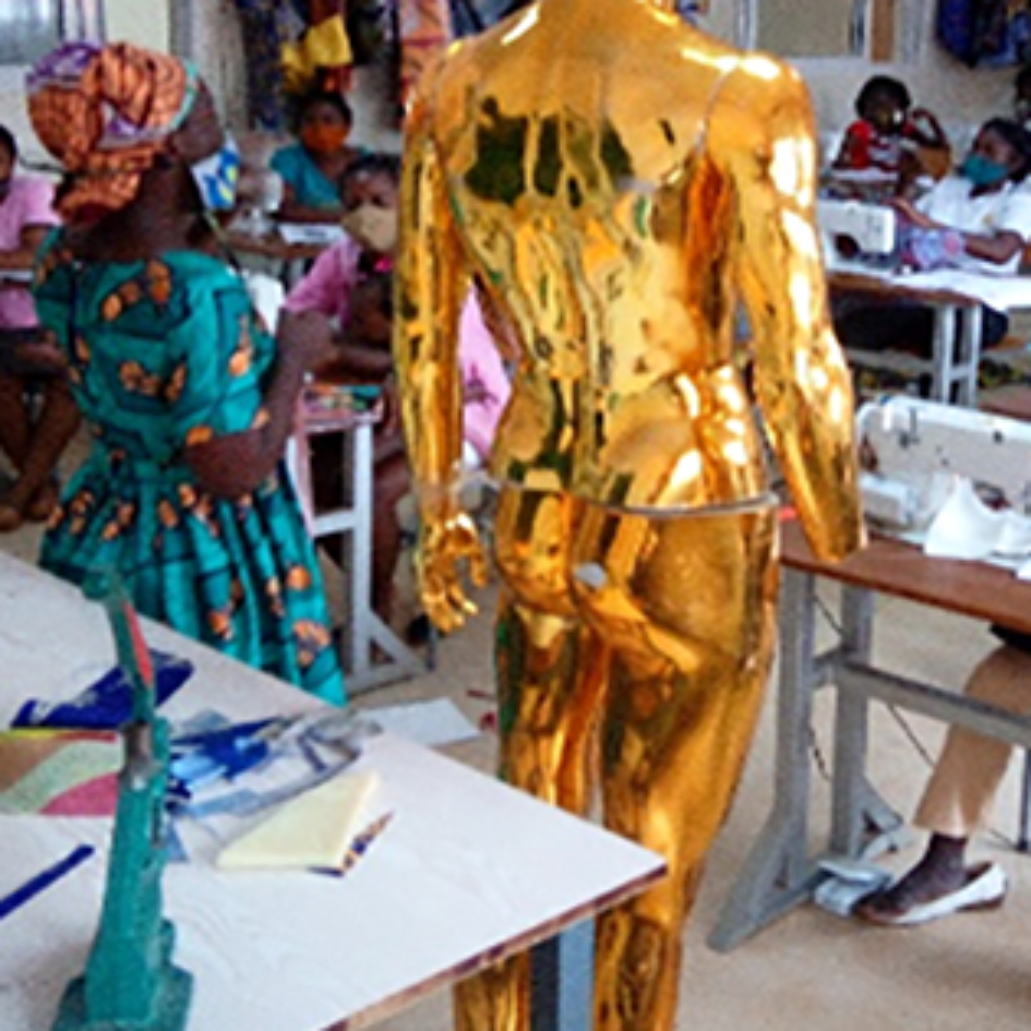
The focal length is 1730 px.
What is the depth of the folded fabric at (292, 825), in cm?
155.1
